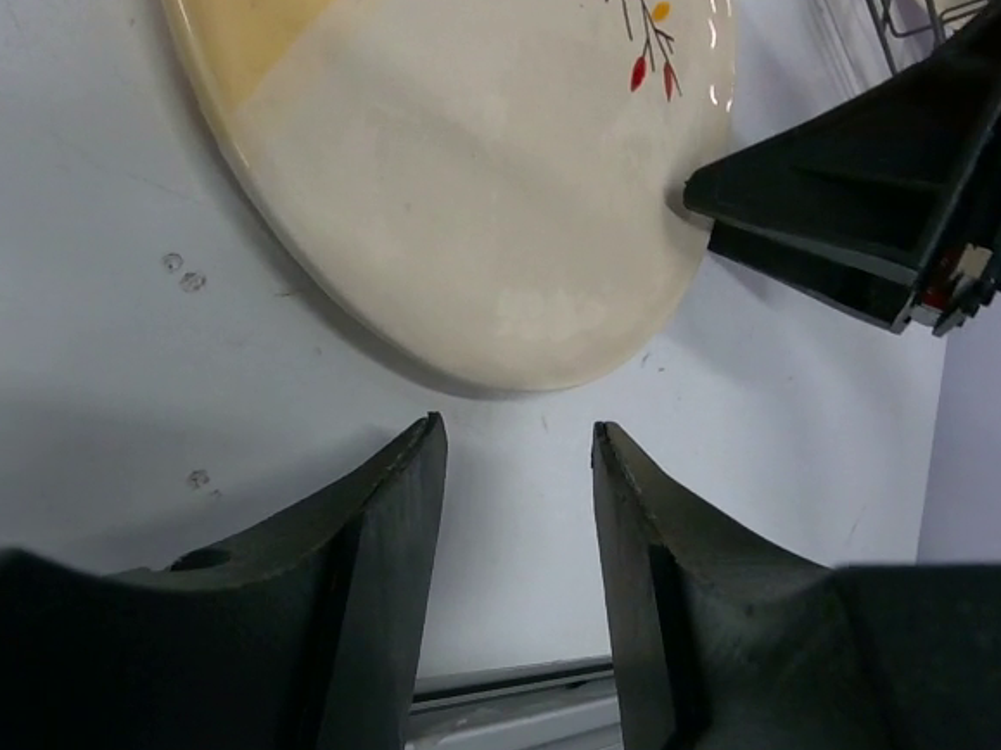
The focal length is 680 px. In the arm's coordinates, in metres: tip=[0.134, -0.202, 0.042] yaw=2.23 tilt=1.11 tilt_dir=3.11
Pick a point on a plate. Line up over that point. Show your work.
Plate: at (465, 121)
Where the gripper would land: (409, 410)
Offset right in the picture ≈ 0.017 m
Offset up in the picture ≈ 0.074 m
Picture right, in the arm's axes = (cos(yaw), sin(yaw)) = (cos(2.23), sin(2.23)) = (-0.612, 0.790)
Picture up, in the arm's axes = (-sin(yaw), cos(yaw)) = (-0.790, -0.612)
Move = offset right × picture right + offset up × picture up = 0.017 × (-0.612, 0.790) + 0.074 × (-0.790, -0.612) = (-0.069, -0.032) m
Goal = tip + move = (0.134, -0.202) + (-0.069, -0.032) = (0.065, -0.234) m
Length of the move = √((-0.069)² + (-0.032)²) = 0.076 m
Lined up before moving (within 0.02 m)? 0.076 ≥ 0.02, so no
